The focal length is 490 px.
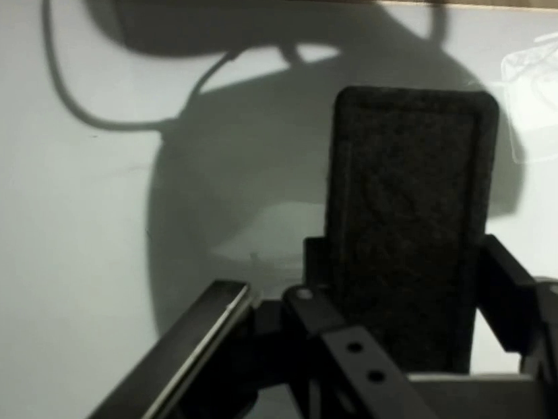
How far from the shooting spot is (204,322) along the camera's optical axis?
0.360 ft

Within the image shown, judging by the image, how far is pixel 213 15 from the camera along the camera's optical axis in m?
0.551

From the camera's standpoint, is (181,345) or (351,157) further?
(351,157)

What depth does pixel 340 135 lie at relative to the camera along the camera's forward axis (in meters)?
0.160

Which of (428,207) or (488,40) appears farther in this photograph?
(488,40)

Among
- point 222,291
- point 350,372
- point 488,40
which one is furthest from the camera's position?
point 488,40

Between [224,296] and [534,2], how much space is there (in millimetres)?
574

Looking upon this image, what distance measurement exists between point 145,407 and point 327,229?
0.091m

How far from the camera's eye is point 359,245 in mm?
159

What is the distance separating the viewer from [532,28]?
0.496 meters

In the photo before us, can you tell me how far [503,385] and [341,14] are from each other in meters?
0.507

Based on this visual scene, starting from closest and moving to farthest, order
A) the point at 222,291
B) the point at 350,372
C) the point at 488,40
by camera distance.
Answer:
1. the point at 350,372
2. the point at 222,291
3. the point at 488,40

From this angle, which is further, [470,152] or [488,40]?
[488,40]

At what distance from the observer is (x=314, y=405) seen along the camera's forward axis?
0.342 feet

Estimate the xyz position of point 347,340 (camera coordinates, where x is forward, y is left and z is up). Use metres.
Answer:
(0.096, -0.013, -0.026)

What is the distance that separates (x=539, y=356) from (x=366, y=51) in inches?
16.81

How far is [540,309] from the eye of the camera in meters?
0.112

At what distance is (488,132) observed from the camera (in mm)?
152

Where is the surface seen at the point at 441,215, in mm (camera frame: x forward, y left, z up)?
(156, -52, -2)

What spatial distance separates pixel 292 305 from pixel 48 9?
0.578 meters

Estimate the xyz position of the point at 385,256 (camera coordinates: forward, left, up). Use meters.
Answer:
(0.158, -0.035, -0.015)

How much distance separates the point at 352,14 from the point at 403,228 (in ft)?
1.430

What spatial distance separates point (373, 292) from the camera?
6.26 inches
